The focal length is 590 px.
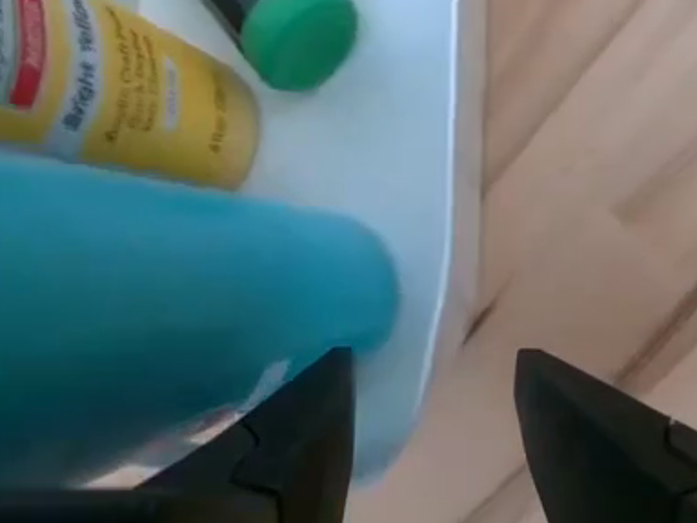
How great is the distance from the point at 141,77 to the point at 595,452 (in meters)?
0.13

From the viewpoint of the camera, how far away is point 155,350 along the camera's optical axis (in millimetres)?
86

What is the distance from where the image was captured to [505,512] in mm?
168

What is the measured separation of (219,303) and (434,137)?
0.10m

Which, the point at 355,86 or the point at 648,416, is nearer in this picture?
the point at 648,416

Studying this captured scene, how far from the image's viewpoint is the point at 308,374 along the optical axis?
3.63 inches

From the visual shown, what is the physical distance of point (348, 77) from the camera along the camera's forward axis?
183 millimetres

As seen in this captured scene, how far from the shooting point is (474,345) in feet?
0.56

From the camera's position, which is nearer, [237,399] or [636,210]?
[237,399]

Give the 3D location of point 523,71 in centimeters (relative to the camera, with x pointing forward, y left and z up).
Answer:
(16.5, -5.0, 5.3)

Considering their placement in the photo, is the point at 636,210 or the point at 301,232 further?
the point at 636,210

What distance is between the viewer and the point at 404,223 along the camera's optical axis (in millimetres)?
175

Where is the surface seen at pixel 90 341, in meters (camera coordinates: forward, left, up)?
(0.077, 0.033, -0.010)

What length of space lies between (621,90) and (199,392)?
132 millimetres

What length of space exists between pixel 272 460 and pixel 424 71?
0.447ft

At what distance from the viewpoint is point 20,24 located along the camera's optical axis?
11.6cm

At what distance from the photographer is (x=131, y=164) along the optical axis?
0.485 ft

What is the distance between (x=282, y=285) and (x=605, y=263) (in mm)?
93

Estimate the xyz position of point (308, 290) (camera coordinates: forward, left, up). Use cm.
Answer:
(12.3, 0.8, -0.6)

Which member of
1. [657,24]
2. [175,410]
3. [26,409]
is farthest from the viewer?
[657,24]

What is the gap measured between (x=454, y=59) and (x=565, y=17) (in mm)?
33

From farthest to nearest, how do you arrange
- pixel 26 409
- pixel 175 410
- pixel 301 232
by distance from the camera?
pixel 301 232 > pixel 175 410 > pixel 26 409

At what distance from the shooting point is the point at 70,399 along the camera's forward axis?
0.245ft
